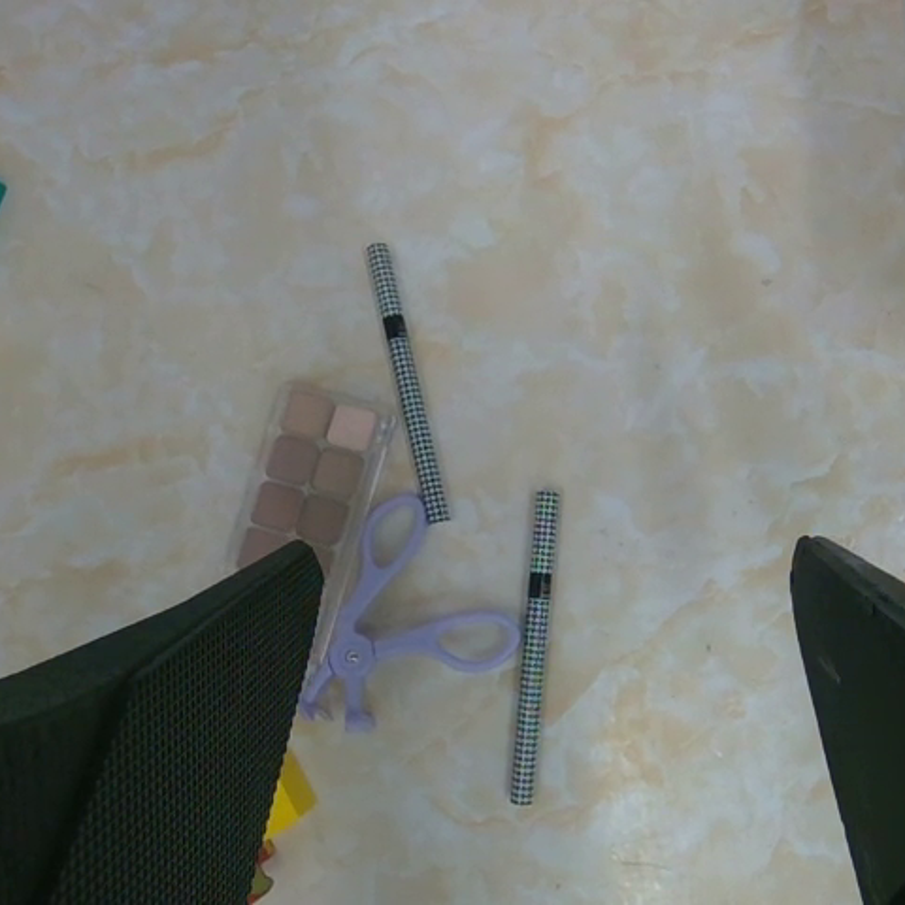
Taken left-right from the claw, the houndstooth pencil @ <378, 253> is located 8.1 centimeters left.
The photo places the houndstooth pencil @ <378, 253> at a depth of 37.0 centimeters.
